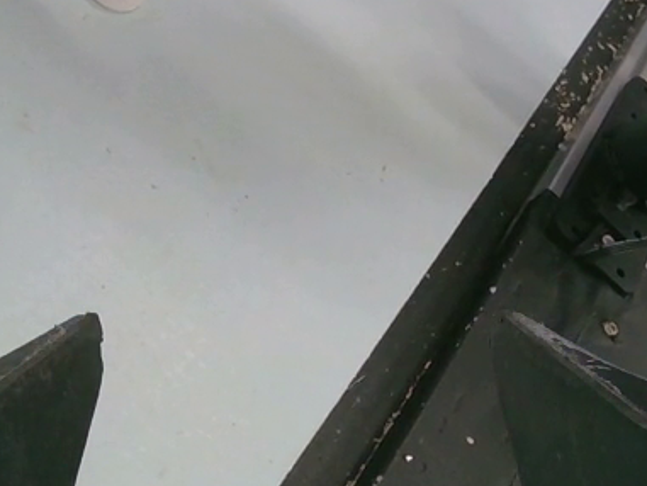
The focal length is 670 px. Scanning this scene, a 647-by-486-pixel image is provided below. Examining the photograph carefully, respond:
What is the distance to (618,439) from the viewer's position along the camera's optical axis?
0.09 meters

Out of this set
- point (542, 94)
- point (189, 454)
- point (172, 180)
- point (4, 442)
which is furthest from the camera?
point (542, 94)

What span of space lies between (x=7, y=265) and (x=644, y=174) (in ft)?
1.27

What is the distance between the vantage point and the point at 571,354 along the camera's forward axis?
11.8cm

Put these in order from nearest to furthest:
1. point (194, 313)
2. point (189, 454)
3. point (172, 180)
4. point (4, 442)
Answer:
point (4, 442), point (189, 454), point (194, 313), point (172, 180)

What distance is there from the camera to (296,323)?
326 millimetres

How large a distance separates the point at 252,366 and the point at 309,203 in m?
0.10

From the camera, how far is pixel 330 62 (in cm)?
40.8

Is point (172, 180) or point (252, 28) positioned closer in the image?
point (172, 180)

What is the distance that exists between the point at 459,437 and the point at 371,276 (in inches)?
3.68

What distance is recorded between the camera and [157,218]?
31.6cm

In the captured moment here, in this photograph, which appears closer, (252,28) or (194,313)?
(194,313)

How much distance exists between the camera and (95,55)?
0.34 m

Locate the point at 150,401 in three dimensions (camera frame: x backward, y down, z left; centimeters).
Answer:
(-28.0, 6.8, 7.4)

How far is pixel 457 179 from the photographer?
415 mm

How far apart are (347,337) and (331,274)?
0.03m

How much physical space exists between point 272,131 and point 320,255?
0.249ft

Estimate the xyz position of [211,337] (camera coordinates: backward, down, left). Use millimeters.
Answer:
(-304, 43, 52)

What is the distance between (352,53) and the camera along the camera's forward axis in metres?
0.42

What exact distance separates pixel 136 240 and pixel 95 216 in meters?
0.02

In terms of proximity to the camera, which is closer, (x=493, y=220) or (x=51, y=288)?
(x=51, y=288)

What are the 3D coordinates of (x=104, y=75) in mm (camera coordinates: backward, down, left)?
(-337, -86, 112)

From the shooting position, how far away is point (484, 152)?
43.5 centimetres
